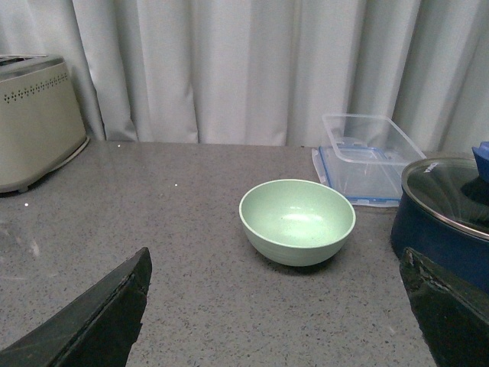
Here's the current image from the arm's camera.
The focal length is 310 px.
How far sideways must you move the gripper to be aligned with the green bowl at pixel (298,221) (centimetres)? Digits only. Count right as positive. +6.4
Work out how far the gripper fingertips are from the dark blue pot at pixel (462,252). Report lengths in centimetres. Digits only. 28.1
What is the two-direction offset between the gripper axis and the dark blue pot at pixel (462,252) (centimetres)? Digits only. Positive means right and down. [+20.2, +13.1]
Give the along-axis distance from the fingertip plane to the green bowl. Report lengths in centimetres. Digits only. 26.2
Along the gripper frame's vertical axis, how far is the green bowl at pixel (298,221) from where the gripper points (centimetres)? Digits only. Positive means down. +17.9
